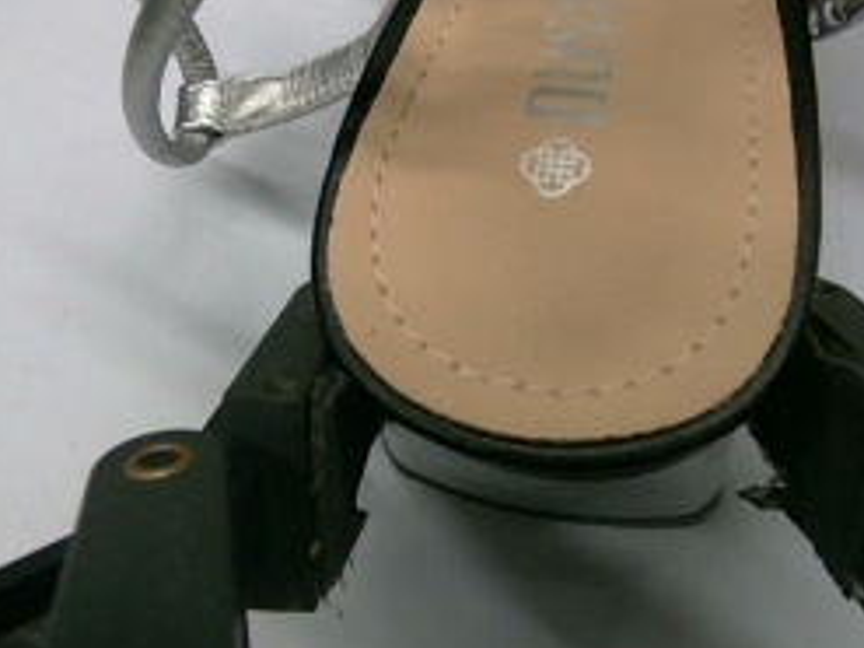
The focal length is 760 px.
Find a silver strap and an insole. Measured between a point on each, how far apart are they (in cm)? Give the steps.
Silver strap: pixel (236, 106), depth ≈ 13.0 cm
Insole: pixel (564, 208), depth ≈ 7.5 cm
Offset in the image plane ≈ 5.6 cm
Depth offset = 13.0 − 7.5 = 5.5 cm
Total distance = √(offset in the image plane² + depth offset²) = √(5.6² + 5.5²) = 7.8 cm
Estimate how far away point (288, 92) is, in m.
0.13
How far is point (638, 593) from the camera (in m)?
0.11
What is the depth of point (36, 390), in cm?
12.4
